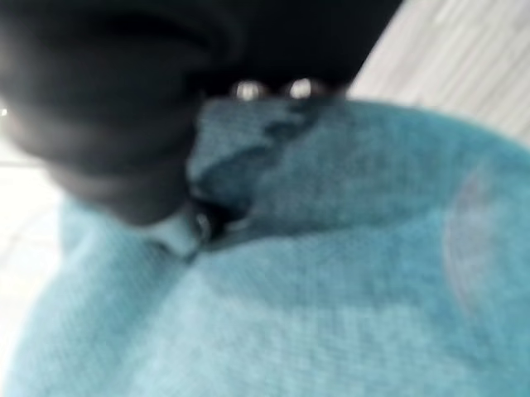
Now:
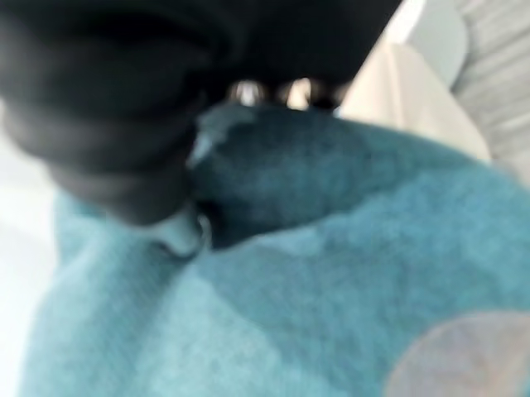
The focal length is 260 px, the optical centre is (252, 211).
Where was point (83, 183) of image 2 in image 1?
on the gripper
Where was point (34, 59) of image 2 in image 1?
on the gripper
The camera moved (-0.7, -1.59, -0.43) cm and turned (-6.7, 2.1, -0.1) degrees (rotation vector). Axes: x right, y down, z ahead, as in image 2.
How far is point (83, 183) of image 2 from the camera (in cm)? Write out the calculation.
Same point in image 1: it moves with the camera, so can't triangulate
Depth by eye ≈ 5.9 cm
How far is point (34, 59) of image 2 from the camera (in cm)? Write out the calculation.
Same point in image 1: it moves with the camera, so can't triangulate
Depth by eye ≈ 3.8 cm
